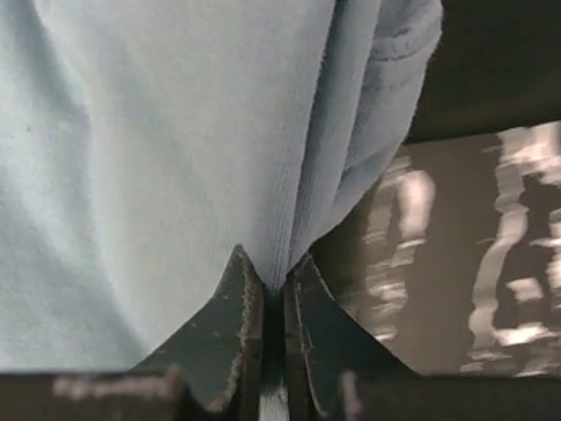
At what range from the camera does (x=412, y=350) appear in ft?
0.910

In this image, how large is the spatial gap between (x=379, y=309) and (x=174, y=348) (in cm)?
19.4

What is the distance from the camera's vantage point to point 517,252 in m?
0.274

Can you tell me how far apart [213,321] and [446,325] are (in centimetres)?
19.8

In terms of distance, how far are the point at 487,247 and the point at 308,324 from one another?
0.634ft

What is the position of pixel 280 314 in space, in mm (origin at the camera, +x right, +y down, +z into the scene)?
(0, 17, 108)

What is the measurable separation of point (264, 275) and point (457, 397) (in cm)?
9.3

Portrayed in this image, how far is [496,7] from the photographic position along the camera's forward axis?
0.239 meters

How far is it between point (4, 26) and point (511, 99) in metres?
0.183

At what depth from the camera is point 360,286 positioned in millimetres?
270

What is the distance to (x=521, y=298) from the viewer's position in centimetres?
27.8

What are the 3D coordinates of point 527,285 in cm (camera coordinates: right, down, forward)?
(10.7, 3.2, 27.7)

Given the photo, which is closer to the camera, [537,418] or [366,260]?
[537,418]

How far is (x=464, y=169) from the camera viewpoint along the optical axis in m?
0.265

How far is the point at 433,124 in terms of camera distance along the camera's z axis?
0.250m

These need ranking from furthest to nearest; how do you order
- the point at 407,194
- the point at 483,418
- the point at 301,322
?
the point at 407,194 → the point at 301,322 → the point at 483,418

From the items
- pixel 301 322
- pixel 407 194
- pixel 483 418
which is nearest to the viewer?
pixel 483 418

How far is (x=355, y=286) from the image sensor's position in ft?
0.884

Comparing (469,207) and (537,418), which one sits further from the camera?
(469,207)

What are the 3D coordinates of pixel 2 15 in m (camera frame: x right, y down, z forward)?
(-0.081, -0.057, 0.181)

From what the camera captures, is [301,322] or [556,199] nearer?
[301,322]

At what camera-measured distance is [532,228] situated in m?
0.272

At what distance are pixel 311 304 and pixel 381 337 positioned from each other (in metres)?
0.176
